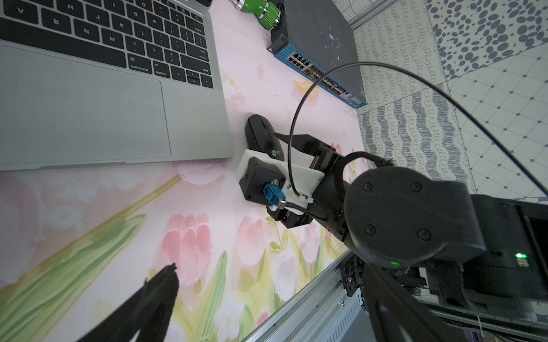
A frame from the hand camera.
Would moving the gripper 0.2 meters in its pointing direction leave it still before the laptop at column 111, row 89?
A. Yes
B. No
B.
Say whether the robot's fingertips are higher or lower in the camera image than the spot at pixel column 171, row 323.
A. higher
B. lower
A.
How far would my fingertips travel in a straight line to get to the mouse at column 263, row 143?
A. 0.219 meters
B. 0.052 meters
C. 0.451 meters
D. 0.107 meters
A.
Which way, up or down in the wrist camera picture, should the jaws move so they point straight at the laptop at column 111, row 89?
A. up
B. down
A.
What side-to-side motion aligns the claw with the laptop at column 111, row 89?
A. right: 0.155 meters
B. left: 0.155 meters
B.
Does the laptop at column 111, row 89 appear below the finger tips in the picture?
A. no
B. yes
A.
